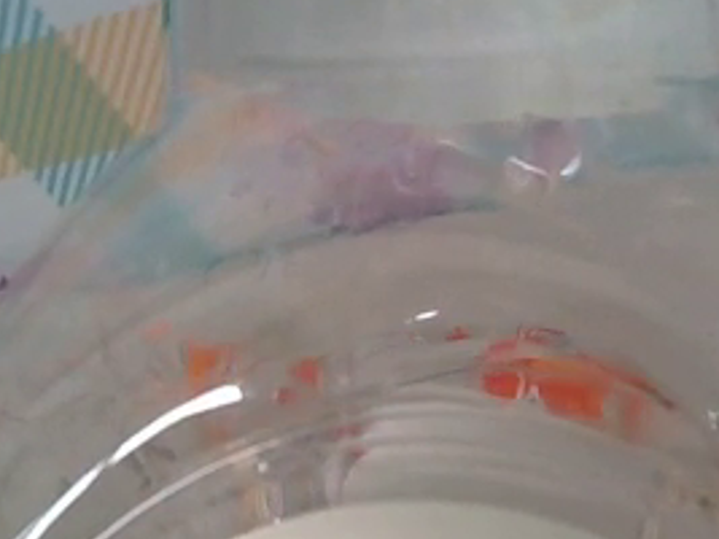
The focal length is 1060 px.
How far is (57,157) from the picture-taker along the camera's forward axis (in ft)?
2.305

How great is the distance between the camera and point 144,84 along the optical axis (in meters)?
0.646

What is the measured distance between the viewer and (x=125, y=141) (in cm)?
68.3

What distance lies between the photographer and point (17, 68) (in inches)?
25.49

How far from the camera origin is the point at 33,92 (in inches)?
26.03
